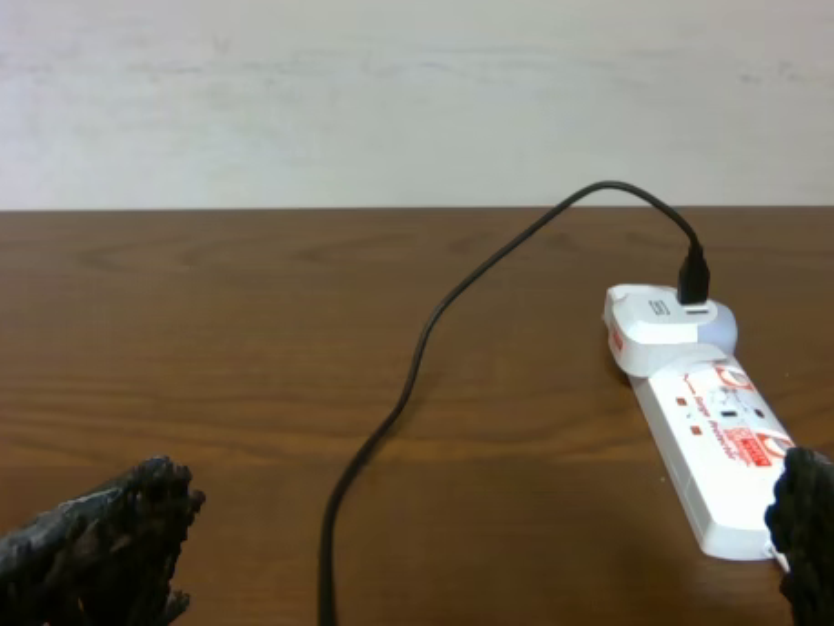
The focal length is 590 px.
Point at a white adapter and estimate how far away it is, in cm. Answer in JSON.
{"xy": [722, 437], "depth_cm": 30.1}
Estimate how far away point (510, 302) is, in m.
0.451
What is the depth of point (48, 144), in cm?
57.0
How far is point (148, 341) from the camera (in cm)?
41.7
